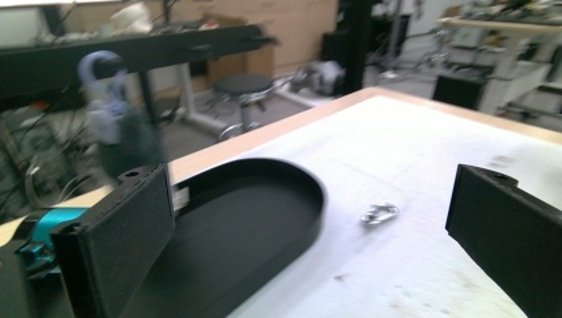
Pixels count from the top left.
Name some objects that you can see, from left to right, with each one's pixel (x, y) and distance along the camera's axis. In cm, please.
- black desk: [25, 70]; 18.1 cm
- black tray: [243, 221]; 32.1 cm
- black stool: [247, 90]; 132.3 cm
- small silver metal object: [378, 213]; 33.3 cm

